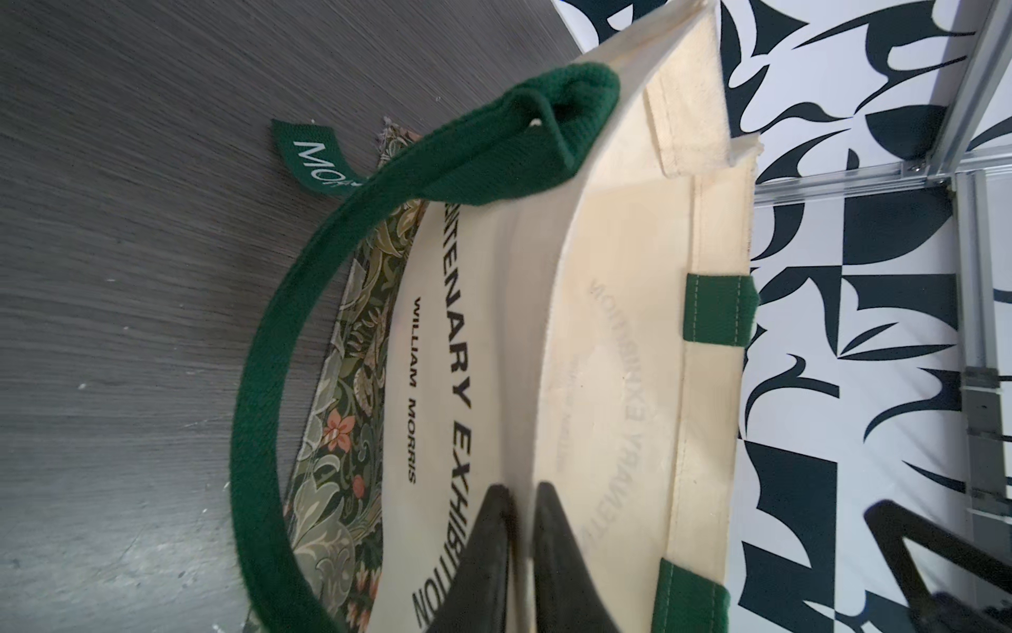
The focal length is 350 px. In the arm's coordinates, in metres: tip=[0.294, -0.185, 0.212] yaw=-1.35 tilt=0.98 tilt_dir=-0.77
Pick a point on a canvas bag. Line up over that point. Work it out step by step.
Canvas bag: pixel (585, 291)
Spot straight below the gripper: (445, 479)
Gap right in the image ≈ 0.150 m
Gap up in the image ≈ 0.063 m
Image right, in the arm's axes = (cos(yaw), sin(yaw)) = (cos(-1.35), sin(-1.35)) = (0.219, -0.976)
Image up, in the arm's axes = (-sin(yaw), cos(yaw)) = (0.976, 0.219)
Move = gap right * image right + gap up * image up = 0.150 * (0.219, -0.976) + 0.063 * (0.976, 0.219) = (0.094, -0.133) m
New position = tip + move = (0.294, -0.185) + (0.094, -0.133) = (0.388, -0.318) m
Length of the move = sqrt(0.094^2 + (-0.133)^2) = 0.163 m
Already lined up (within 0.02 m)? 0.163 >= 0.02, so no
